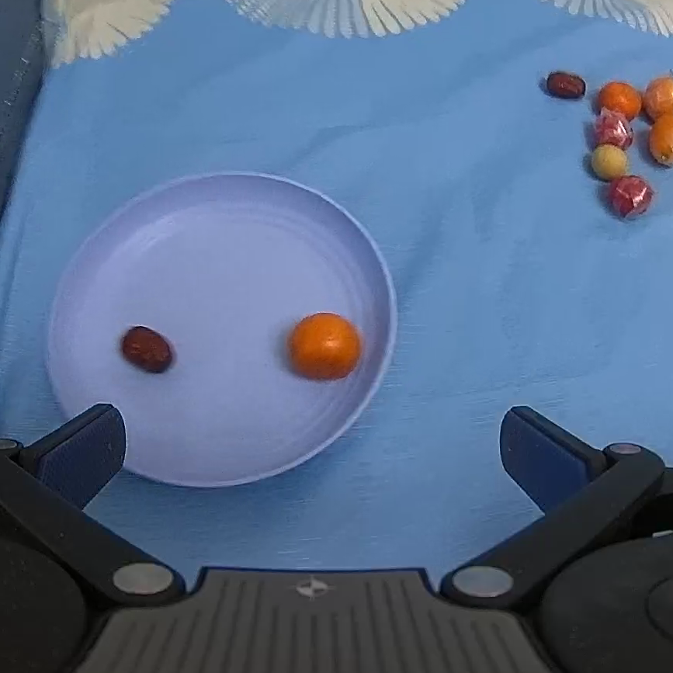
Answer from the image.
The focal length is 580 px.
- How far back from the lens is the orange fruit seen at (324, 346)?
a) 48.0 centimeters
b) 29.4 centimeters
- b)
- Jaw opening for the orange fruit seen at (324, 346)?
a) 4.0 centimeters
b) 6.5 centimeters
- a)
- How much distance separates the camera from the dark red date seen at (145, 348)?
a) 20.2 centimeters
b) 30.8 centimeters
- b)
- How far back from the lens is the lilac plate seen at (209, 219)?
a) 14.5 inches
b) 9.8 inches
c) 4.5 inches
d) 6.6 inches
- a)
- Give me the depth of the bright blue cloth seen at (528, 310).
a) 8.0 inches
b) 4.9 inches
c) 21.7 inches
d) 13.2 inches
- d)
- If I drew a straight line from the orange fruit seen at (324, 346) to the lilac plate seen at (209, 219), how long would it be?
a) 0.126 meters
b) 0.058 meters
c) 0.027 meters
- a)
